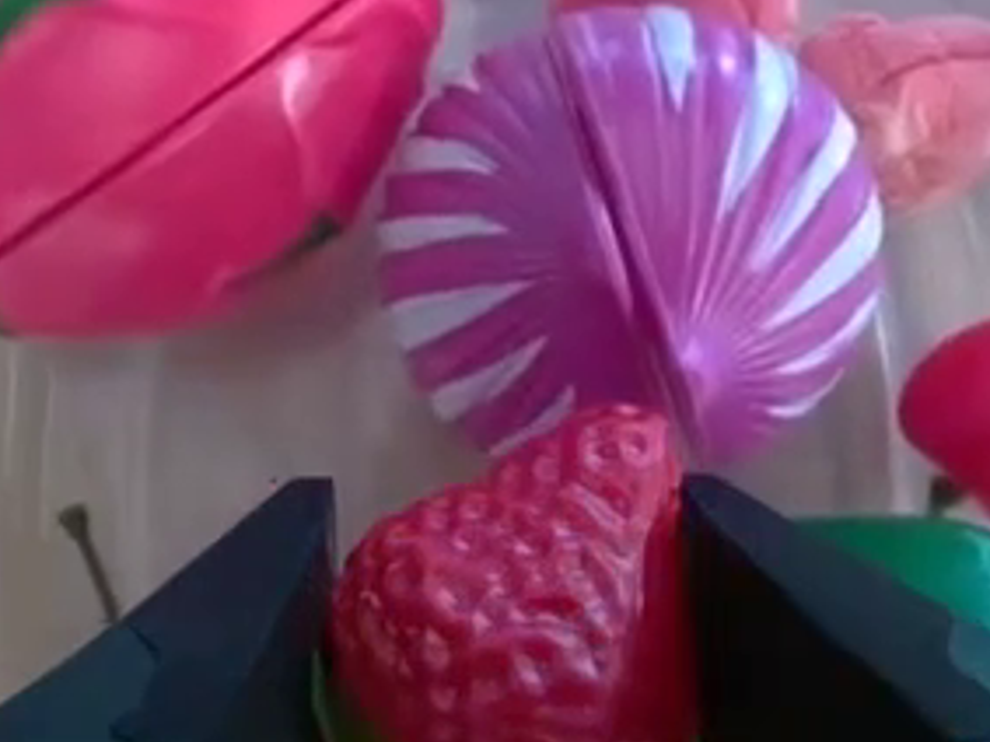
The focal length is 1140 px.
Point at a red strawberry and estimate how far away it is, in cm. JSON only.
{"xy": [508, 593], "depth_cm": 8.9}
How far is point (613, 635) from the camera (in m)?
0.088
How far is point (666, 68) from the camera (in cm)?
11.5
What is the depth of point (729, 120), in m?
0.114
